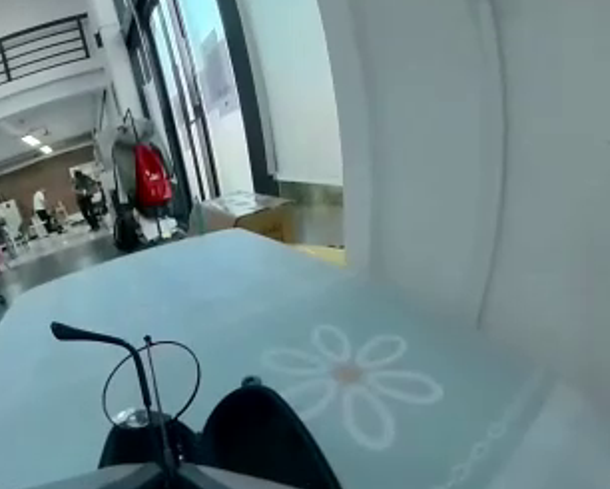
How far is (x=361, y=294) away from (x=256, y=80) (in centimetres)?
153.9

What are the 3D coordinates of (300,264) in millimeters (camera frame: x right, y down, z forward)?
(-8, 33, 530)

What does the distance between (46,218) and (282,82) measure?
4296 mm

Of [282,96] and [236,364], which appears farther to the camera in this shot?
[282,96]

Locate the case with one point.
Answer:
[264, 440]

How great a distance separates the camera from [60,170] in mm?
3800

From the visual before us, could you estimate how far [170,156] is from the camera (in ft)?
9.645

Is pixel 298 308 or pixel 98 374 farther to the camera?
pixel 298 308

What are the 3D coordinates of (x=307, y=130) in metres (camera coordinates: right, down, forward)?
(0.032, -0.525, 1.470)

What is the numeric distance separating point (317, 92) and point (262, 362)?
4.288ft

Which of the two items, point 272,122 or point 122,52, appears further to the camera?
point 122,52

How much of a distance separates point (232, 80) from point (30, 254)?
13.464 feet

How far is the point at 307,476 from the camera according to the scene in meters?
0.128

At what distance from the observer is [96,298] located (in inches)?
17.26

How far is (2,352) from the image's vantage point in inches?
10.56

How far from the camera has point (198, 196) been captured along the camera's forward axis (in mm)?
2827

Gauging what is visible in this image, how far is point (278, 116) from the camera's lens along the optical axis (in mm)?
1610

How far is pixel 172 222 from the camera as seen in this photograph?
311.0cm
